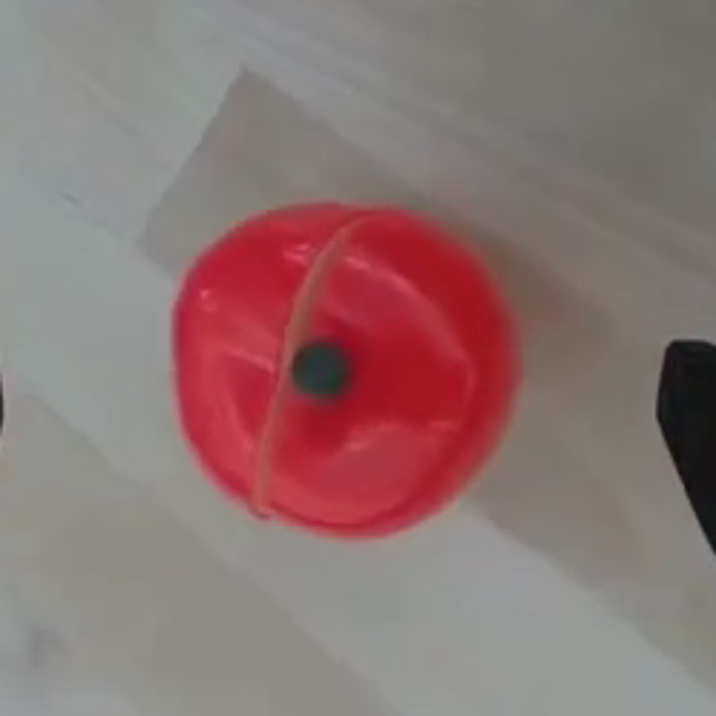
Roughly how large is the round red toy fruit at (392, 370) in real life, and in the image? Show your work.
Actual size ~ 5.5 cm
Endpoints: (176, 370), (516, 370)
Size in pixels = 516 - 176 = 340 px
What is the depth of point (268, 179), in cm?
19.9
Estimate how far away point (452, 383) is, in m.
0.136
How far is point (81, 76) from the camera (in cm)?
21.7
